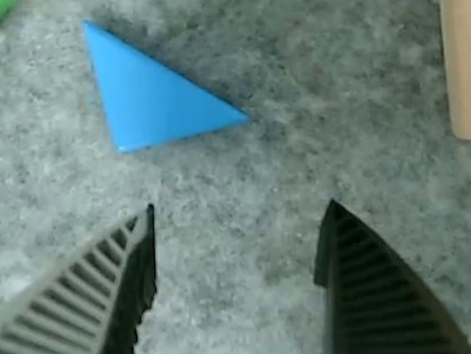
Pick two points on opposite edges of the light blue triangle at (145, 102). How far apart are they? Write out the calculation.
Actual size ≈ 2.4 cm
Endpoints: (118, 149), (166, 68)
Size in pixels = √((166 - 118)² + (149 - 68)²) = 94 px
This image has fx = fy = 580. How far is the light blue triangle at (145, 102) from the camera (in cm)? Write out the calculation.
Depth = focal length × actual size / size in pixels = 580 × 2.4 / 94 = 14.8 cm
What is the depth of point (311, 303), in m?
0.157
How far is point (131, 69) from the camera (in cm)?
14.0
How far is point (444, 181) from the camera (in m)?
0.150
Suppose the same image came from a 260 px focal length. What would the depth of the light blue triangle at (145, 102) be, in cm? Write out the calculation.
Depth = focal length × actual size / size in pixels = 260 × 2.4 / 94 = 6.6 cm
